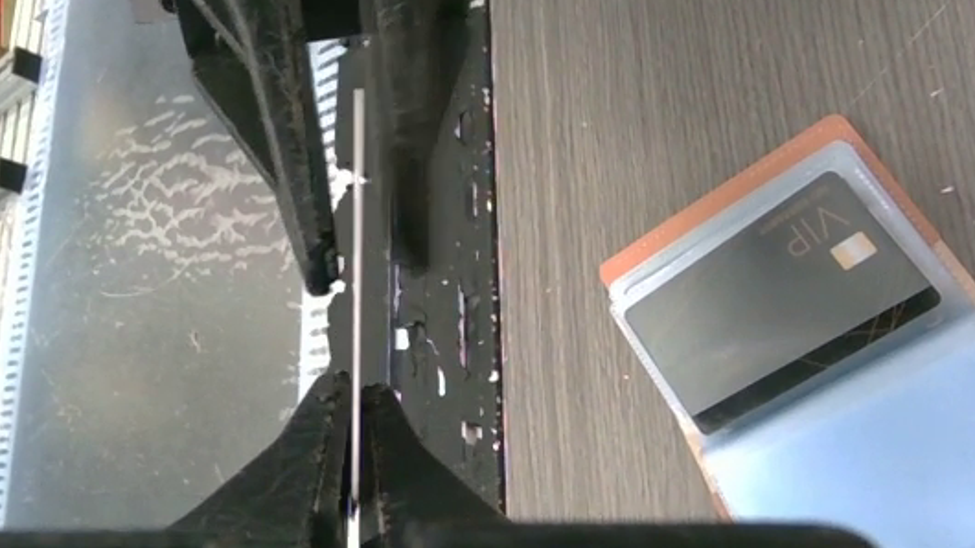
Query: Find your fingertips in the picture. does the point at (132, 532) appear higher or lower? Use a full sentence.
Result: The point at (132, 532) is lower in the picture.
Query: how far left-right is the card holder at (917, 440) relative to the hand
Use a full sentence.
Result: Taken left-right from the claw, the card holder at (917, 440) is located 6.7 inches to the right.
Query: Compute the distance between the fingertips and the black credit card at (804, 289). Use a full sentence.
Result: From the end effector fingertips to the black credit card at (804, 289) it is 7.4 inches.
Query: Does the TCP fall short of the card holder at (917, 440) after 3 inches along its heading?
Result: No.
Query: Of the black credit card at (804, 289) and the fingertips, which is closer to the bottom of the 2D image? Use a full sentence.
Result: The fingertips are closer to the bottom edge than the black credit card at (804, 289).
